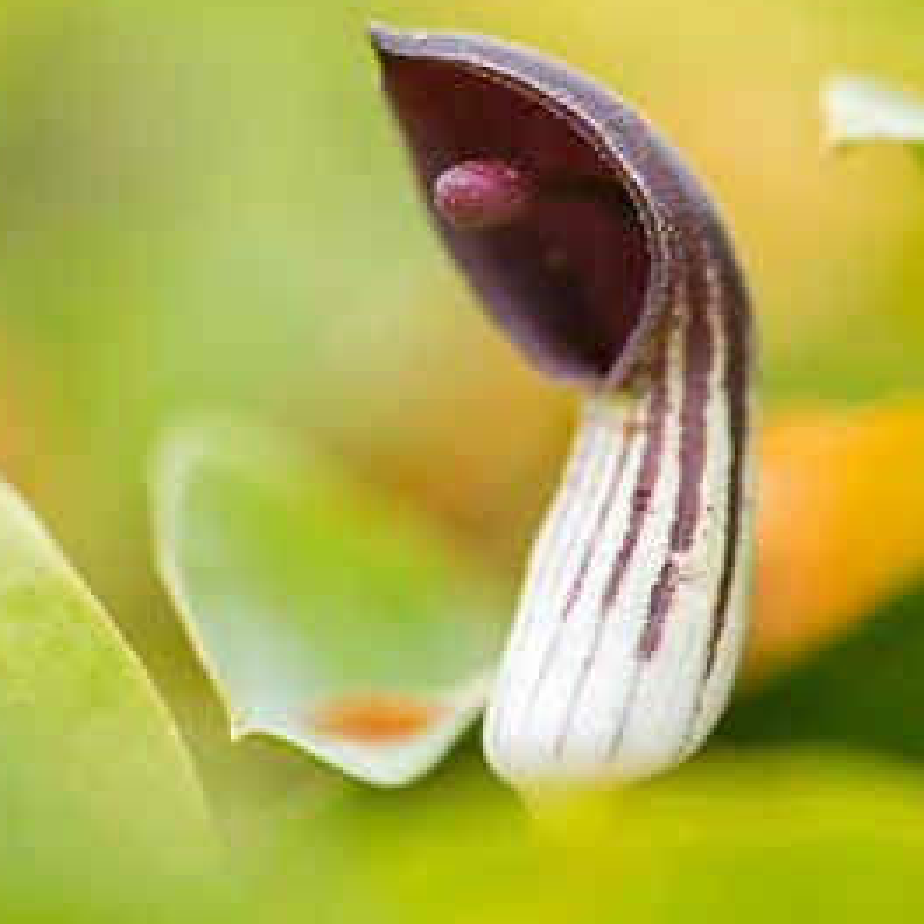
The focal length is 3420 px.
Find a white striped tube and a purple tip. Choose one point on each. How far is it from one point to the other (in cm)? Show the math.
White striped tube: at (638, 379), depth ≈ 18.0 cm
Purple tip: at (481, 194), depth ≈ 17.8 cm
Difference across the image ≈ 1.3 cm
Depth difference = 18.0 − 17.8 = 0.2 cm
Total distance = √(difference across the image² + depth difference²) = √(1.3² + 0.2²) = 1.3 cm
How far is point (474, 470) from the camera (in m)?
0.275
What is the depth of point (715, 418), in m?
0.177
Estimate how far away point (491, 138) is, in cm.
18.0
